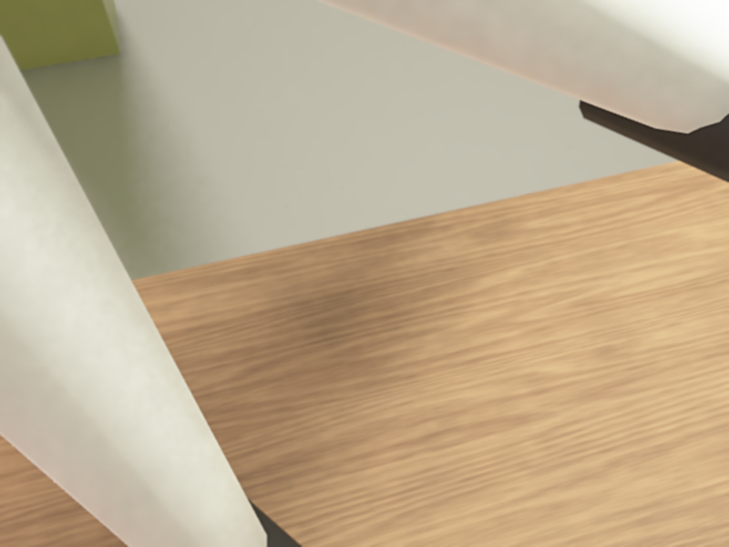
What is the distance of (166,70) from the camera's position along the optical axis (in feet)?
6.504

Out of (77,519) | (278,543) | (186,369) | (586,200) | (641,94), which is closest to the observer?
(641,94)

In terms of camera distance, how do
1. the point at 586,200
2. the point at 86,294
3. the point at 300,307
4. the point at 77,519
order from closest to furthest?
the point at 86,294, the point at 77,519, the point at 300,307, the point at 586,200

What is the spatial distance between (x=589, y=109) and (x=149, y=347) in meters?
0.166

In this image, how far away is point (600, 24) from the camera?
0.489ft

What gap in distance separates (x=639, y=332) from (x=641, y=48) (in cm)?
44.1

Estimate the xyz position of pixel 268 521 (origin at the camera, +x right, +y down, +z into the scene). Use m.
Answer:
(-0.050, 0.130, 0.360)

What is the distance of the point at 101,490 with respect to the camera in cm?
19.7

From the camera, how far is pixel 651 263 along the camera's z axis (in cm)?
60.5

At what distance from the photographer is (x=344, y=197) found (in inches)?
65.34

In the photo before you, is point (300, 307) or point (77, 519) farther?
point (300, 307)

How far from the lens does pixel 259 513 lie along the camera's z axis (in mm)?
362

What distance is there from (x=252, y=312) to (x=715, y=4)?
0.456 metres

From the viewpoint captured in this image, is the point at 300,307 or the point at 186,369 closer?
the point at 186,369

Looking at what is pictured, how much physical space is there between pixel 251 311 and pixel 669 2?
18.19 inches

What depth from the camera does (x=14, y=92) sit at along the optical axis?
0.381 ft

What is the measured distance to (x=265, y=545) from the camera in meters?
0.338

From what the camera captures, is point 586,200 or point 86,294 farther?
point 586,200

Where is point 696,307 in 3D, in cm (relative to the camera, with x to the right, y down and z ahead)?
(27.8, 2.9, 57.5)

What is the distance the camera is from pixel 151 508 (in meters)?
0.217

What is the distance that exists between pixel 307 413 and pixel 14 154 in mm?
423

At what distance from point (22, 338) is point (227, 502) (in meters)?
0.148

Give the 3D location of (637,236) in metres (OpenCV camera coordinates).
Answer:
(0.248, -0.034, 0.624)
